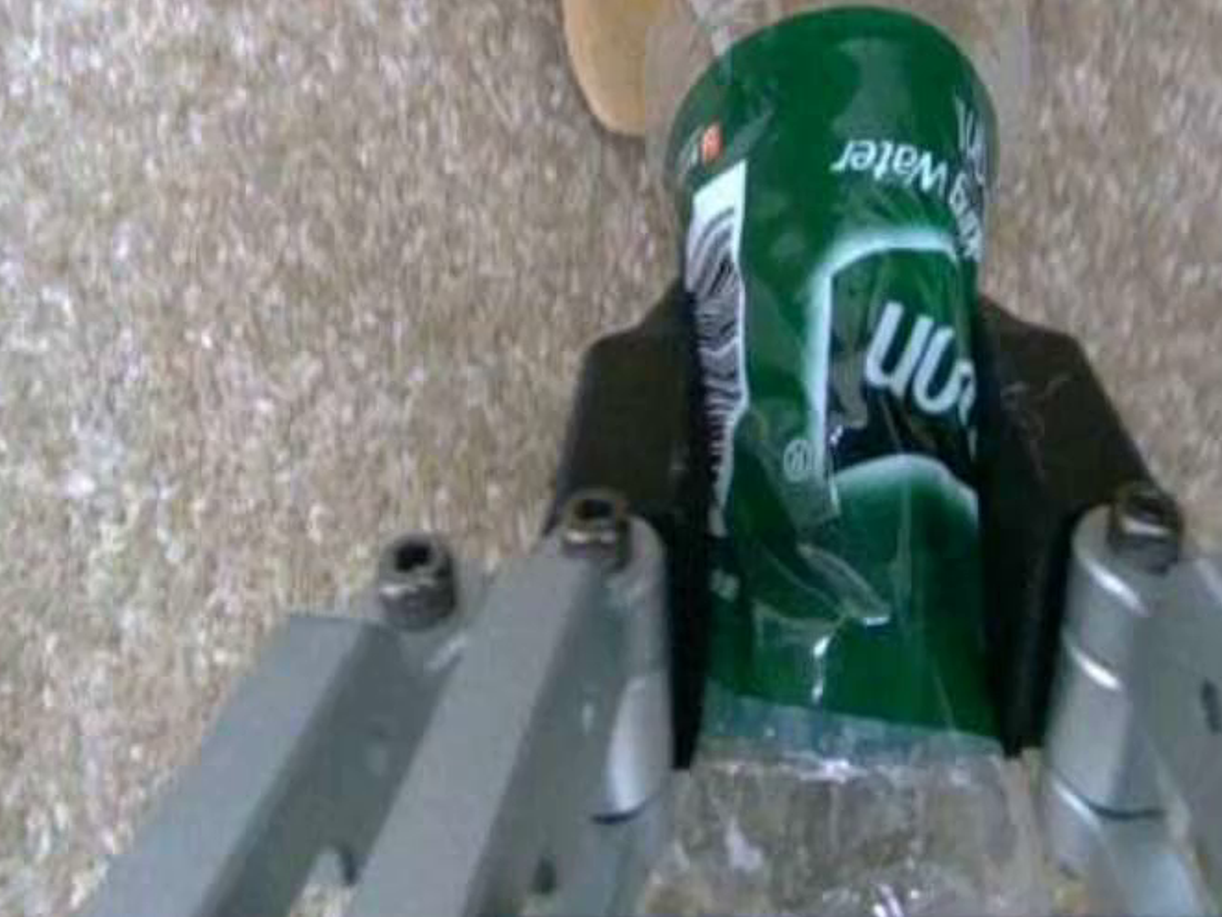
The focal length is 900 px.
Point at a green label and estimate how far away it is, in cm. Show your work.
Pixel: (829, 154)
Opposite edges: (700, 369), (974, 370)
Size in pixels = √((974 − 700)² + (370 − 369)²) = 274 px
Actual size ≈ 3.3 cm
Distance from the camera = focal length × actual size / size in pixels = 900 × 3.3 / 274 = 10.8 cm
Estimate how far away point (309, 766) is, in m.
0.068
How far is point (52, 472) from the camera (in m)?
0.151
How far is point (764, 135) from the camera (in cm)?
11.3
